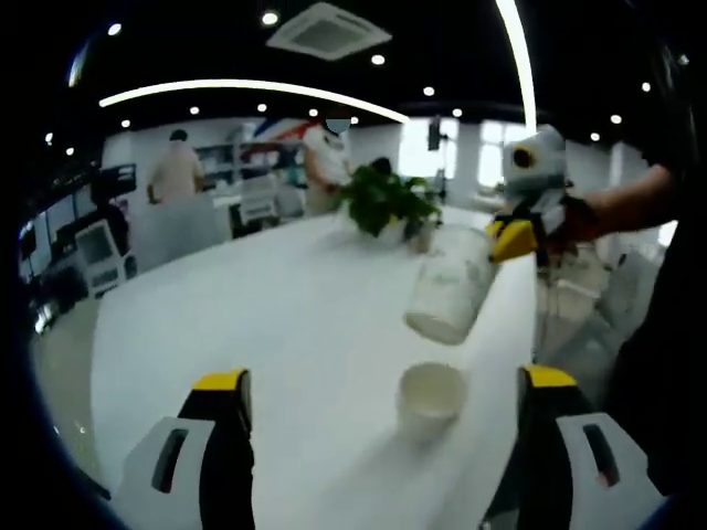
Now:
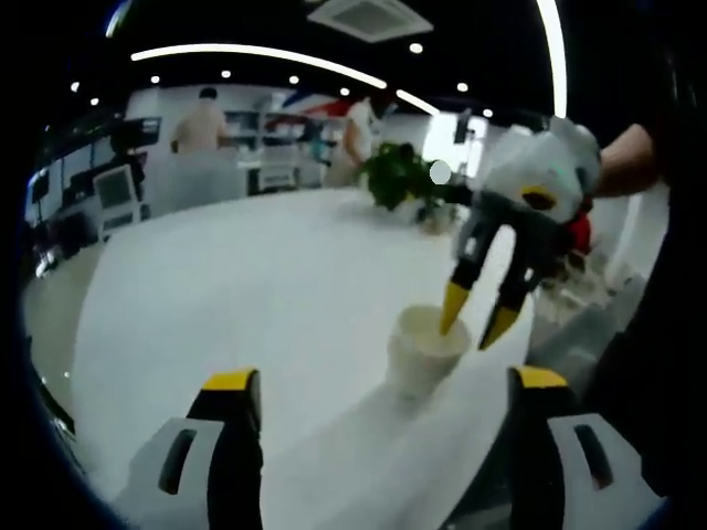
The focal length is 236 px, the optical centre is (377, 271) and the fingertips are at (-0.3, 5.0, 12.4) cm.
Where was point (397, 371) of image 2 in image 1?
[406, 422]
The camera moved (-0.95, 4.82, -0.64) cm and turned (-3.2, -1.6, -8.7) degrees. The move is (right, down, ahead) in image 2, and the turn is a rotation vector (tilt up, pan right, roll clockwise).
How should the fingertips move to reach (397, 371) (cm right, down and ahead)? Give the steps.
Same point in image 1: (406, 422)
Lens distortion: too large to triangulate
Estimated depth ≈ 21.5 cm
Right of the camera ≈ 1.9 cm
Down from the camera ≈ 9.8 cm
Offset = (right, down, depth) - fingertips = (1.9, 9.8, 21.5) - (-0.3, 5.0, 12.4) = (2.2, 4.8, 9.1) cm
Between the fingers? no
